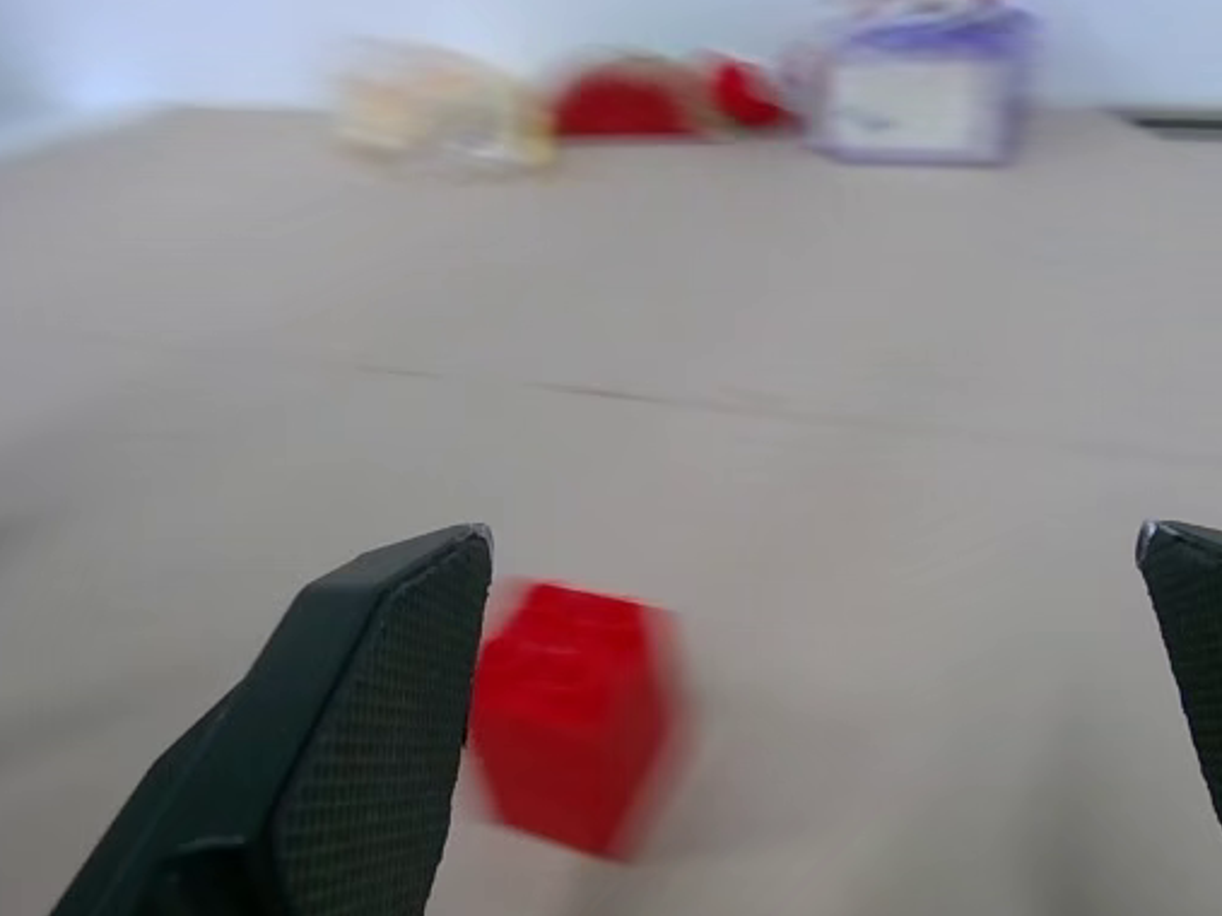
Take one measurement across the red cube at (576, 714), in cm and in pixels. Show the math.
Physical span ≈ 4.6 cm
Endpoints: (551, 841), (601, 593)
Apparent span = √((601 - 551)² + (841 - 593)²) = 253 px
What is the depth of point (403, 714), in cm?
7.5
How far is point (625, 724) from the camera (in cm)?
16.4
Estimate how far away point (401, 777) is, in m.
0.07
